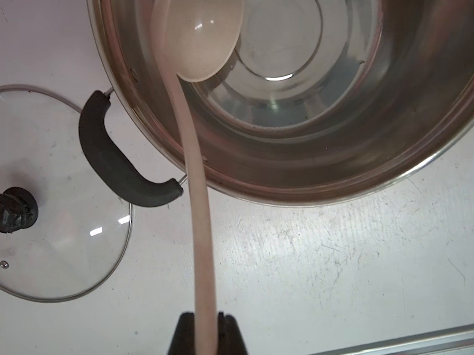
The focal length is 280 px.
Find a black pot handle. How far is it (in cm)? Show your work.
Position in the image: (147, 194)
Edges: (82, 109), (159, 205)
Size in pixels = √((159 - 82)² + (205 - 109)²) = 123 px
True size ≈ 7.7 cm
Distance from the camera = focal length × true size / size in pixels = 280 × 7.7 / 123 = 17.5 cm
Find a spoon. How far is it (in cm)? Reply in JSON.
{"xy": [198, 9], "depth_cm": 21.6}
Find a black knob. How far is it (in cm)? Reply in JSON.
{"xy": [13, 208], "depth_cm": 29.4}
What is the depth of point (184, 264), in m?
0.342
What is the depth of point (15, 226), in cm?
29.8
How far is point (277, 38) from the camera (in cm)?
28.5
